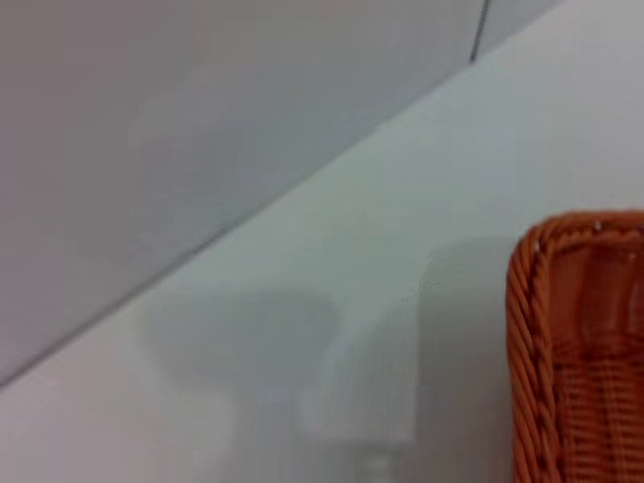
Q: what is distance of point (60, 269) to the camera
Answer in cm.
A: The distance between the lens and point (60, 269) is 32.8 centimetres.
Q: What's the z-distance of point (568, 151) from the camera? Answer in cm.
A: In camera coordinates, point (568, 151) has a depth of 41.8 centimetres.
Q: what is distance of point (291, 350) to the camera
Answer in cm.
A: From where the picture was taken, point (291, 350) is about 36.2 centimetres away.
Q: how far is point (327, 344) from point (175, 353) in real life
Answer in cm.
A: In the real scene, point (175, 353) and point (327, 344) are separated by 9.1 centimetres, point to point.
Q: What is the direct line distance between point (568, 151) and point (590, 160)? Answer in cm.
A: The actual distance between point (568, 151) and point (590, 160) is close to 1.5 centimetres.
Q: What distance is point (175, 353) from the camera at? Answer in cm.
A: In this image, the depth of point (175, 353) is roughly 36.6 centimetres.
Q: camera to point (327, 344) distance pls
Answer in cm.
A: In camera coordinates, point (327, 344) has a depth of 36.2 centimetres.
